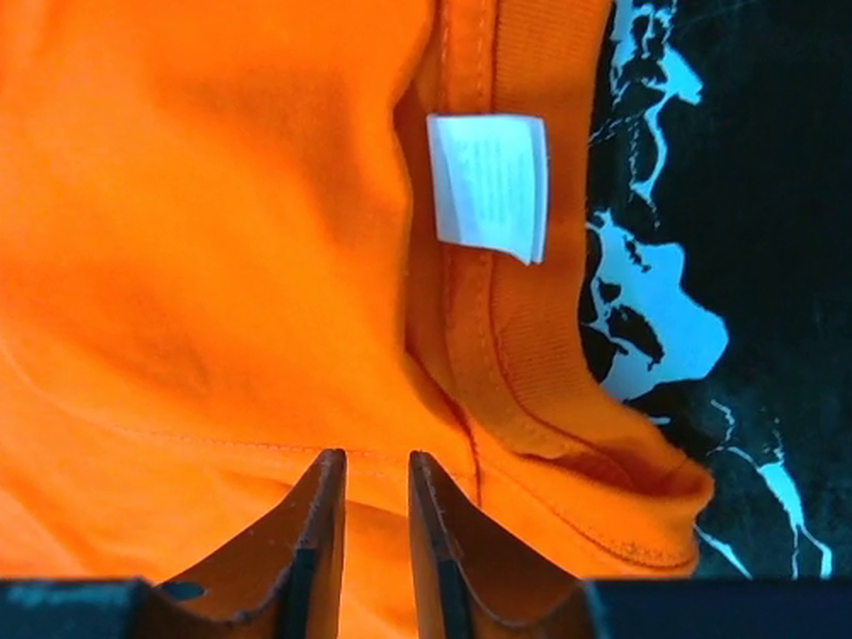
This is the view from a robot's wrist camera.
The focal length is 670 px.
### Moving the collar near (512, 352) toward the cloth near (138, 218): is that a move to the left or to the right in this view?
left

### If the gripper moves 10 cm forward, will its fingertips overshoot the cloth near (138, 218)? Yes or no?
yes

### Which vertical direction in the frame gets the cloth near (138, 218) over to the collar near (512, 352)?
down

